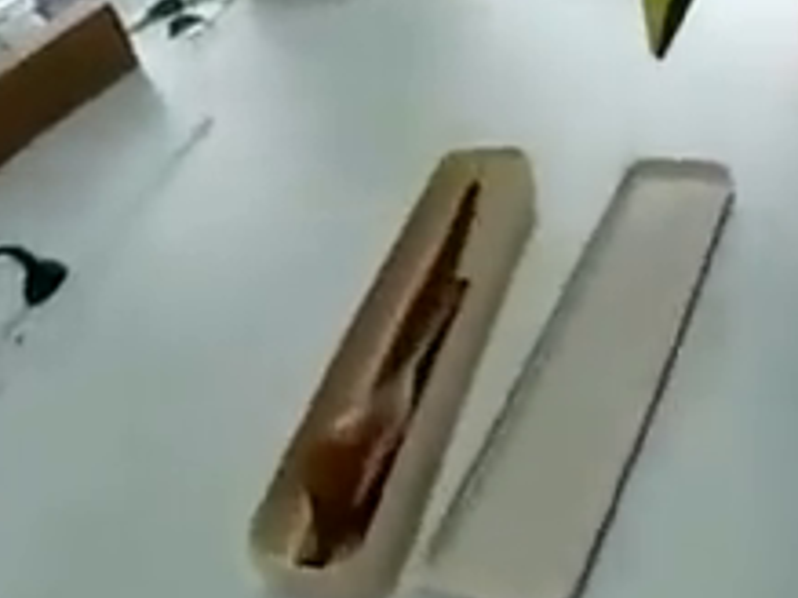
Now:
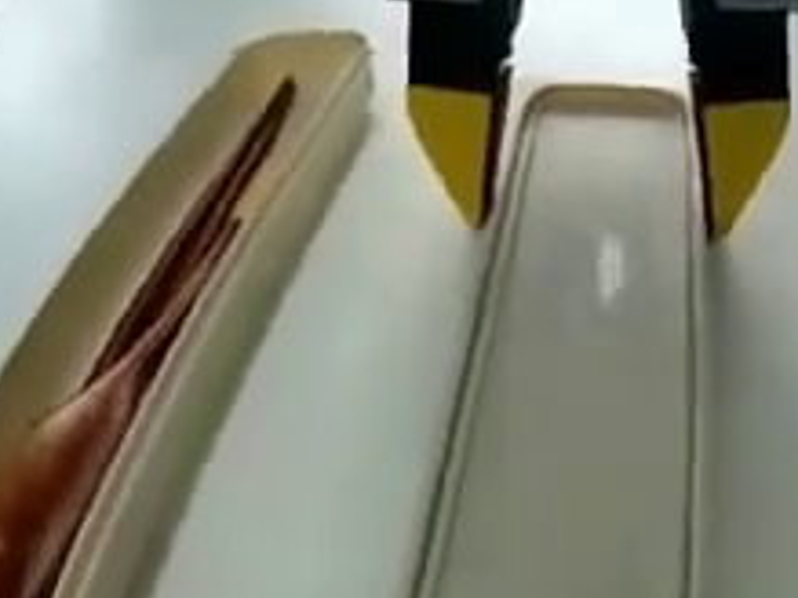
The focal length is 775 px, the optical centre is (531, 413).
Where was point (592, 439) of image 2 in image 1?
[678, 401]
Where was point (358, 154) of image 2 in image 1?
[528, 239]
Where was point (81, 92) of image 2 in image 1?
[314, 183]
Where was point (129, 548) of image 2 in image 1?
[418, 468]
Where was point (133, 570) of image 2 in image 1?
[419, 481]
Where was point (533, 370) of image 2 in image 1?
[646, 365]
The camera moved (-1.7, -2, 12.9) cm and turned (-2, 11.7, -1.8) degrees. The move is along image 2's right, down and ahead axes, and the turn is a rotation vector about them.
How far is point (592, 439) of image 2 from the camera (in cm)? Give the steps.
Match in image 1: (678, 401)
Lens distortion: small
With the camera's turn undone = (678, 401) rotated by (2, -11.7, 1.8) degrees = (519, 376)
Shift in x = 519 - 592 = -73 px
Pixels from centre = 519 - 531 = -12 px
Depth = (focal length × move right - pixels from centre × move ahead) / shift = (775 × (-1.7) - (-12) × 12.9) / (-73) = (-1317.5 - (-154.8)) / (-73) = -1162.7 / (-73) = 15.9 cm
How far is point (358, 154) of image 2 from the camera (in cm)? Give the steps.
Match in image 1: (528, 239)
Lens distortion: too large to triangulate
Depth by eye ≈ 23.1 cm
